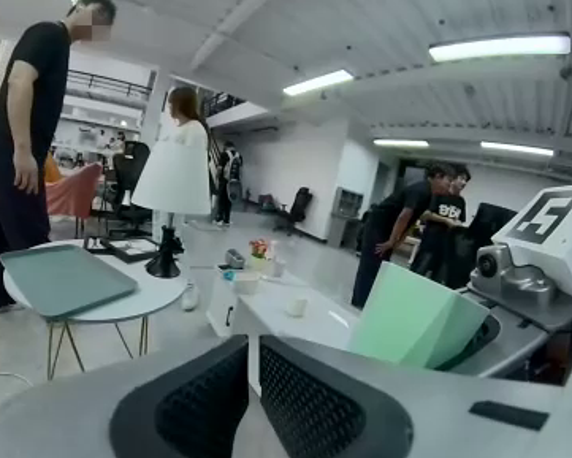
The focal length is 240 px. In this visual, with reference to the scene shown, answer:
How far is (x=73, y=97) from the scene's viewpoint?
8.188 ft

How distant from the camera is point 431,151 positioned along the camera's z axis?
491.8cm

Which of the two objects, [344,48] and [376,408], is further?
[344,48]

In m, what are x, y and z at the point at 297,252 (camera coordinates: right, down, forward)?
(0.191, 0.403, 4.056)

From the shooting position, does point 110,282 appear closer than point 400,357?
No

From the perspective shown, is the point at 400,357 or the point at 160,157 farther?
the point at 160,157

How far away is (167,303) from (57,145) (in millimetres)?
3689

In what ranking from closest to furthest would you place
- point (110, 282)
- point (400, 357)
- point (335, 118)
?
point (400, 357)
point (110, 282)
point (335, 118)

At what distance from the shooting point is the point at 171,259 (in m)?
0.63

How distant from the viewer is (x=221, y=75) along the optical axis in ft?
12.16

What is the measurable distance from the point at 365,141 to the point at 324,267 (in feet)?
10.29

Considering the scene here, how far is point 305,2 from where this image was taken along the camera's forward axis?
1.82m

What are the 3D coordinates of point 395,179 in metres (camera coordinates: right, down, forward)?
(2.719, -1.194, 5.685)

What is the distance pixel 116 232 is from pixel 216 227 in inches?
86.54

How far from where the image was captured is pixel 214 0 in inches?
73.73

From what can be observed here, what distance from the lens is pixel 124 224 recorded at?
100.65 inches

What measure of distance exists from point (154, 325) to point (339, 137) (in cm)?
477.8

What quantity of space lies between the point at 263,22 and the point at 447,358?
3.25 m

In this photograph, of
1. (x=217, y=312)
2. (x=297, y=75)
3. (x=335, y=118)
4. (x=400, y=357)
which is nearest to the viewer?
(x=400, y=357)

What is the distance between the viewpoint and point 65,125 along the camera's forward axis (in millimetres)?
2405

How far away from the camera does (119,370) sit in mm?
63

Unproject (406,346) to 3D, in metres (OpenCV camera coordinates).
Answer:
(0.062, 0.059, 0.111)

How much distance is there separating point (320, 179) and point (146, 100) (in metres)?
3.71
